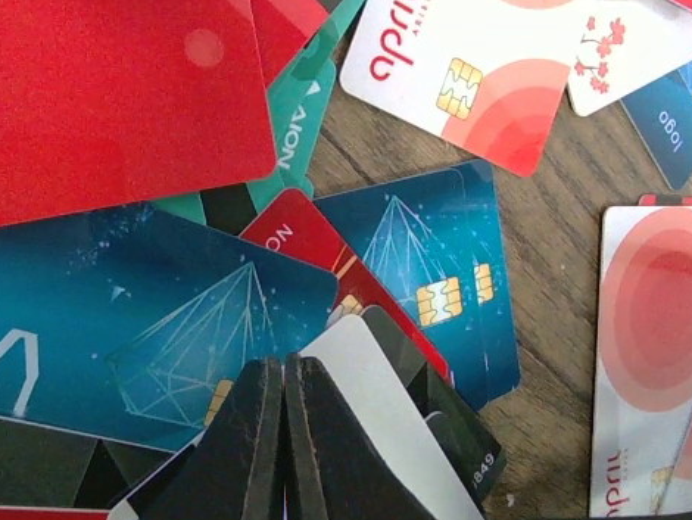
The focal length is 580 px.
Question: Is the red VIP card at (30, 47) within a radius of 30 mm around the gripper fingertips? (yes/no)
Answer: no

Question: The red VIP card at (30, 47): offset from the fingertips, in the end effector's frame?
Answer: 36 mm to the left, 54 mm up and 11 mm forward

